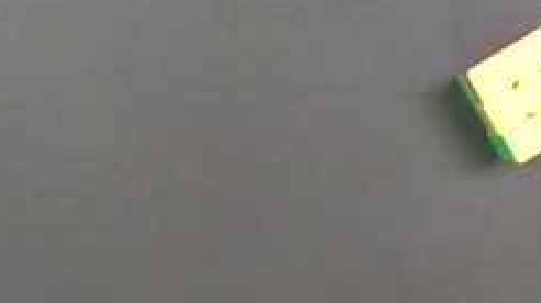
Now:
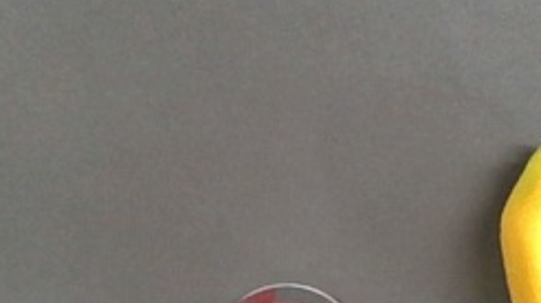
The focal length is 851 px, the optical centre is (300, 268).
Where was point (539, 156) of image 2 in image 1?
out of view
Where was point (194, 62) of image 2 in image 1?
[256, 273]
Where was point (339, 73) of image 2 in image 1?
[334, 275]
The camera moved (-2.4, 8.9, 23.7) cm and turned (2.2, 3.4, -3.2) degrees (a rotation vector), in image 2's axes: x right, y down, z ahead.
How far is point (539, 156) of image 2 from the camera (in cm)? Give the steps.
Same point in image 1: out of view, so can't triangulate
Estimated depth: about 26.6 cm
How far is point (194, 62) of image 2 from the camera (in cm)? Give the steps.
Same point in image 1: (256, 273)
Lens distortion: small
Without the rotation = (256, 273) rotated by (-2.2, -3.4, 3.2) degrees = (204, 302)
Shift in y = 302 - 62 = 240 px
Pixels from centre = 302 - 268 = 34 px
Depth = (focal length * move down - pixels from centre * move ahead) / shift = (851 * 8.9 - 34 * 23.7) / 240 = (7573.9 - 805.8) / 240 = 6768.1 / 240 = 28.2 cm
